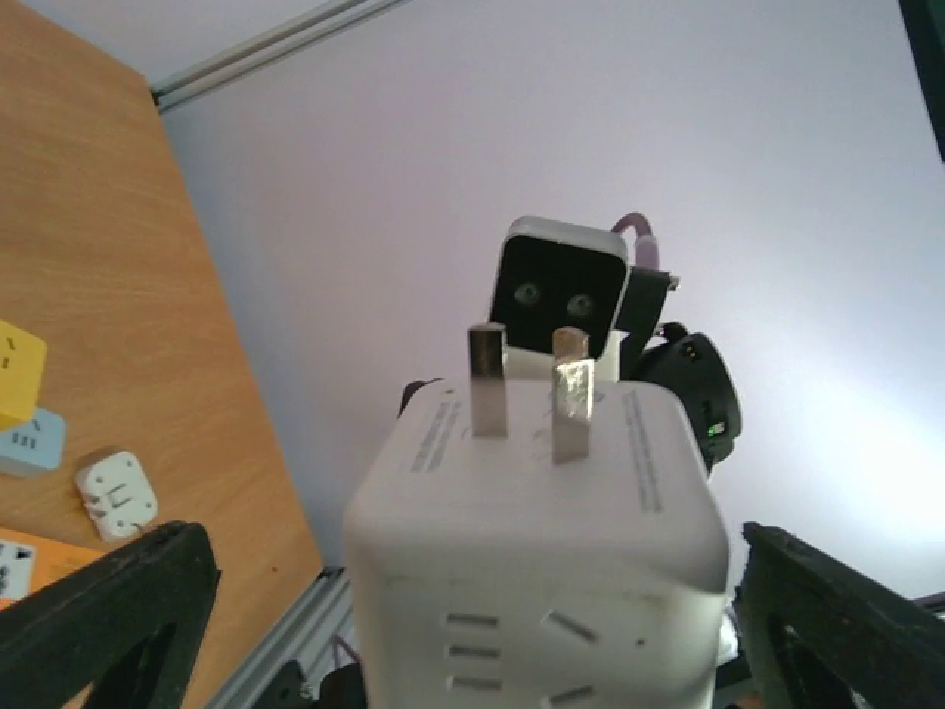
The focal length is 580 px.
If objects are stored in an array ordered by image column, with index 0 at the left, which gets the last index: the yellow cube at (21, 347) or the white charger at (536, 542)? Format: JSON
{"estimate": "the white charger"}

If this image is rotated 90 degrees clockwise, would the yellow cube at (21, 347) end up below or above the gripper? Format: JSON
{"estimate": "above"}

Moving straight from the camera at a steady speed, which of the yellow cube at (21, 347) or the white charger would be reached later? Format: JSON
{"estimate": "the yellow cube"}

